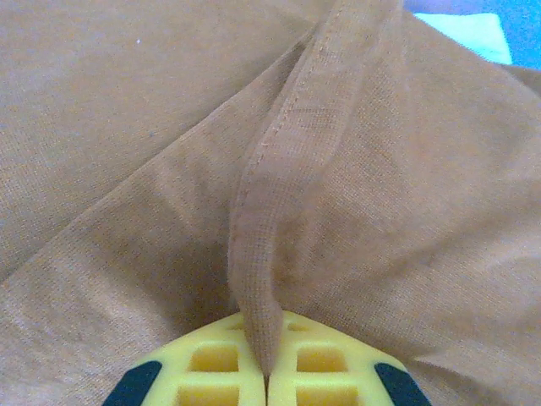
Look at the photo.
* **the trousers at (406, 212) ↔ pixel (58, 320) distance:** 10.9 centimetres
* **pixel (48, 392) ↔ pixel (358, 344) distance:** 8.5 centimetres
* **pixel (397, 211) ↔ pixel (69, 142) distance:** 11.0 centimetres
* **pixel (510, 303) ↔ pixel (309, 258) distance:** 6.4 centimetres
